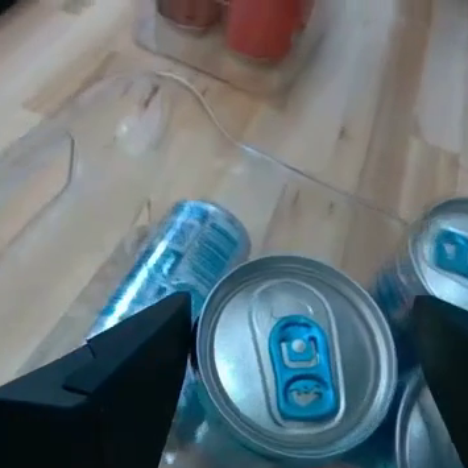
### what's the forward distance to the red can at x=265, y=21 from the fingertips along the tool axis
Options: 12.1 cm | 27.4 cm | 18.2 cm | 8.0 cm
27.4 cm

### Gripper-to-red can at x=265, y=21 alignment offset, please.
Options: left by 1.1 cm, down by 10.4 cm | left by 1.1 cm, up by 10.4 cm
left by 1.1 cm, up by 10.4 cm

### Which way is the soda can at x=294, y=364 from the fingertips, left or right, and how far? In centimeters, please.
Left by 0.3 cm

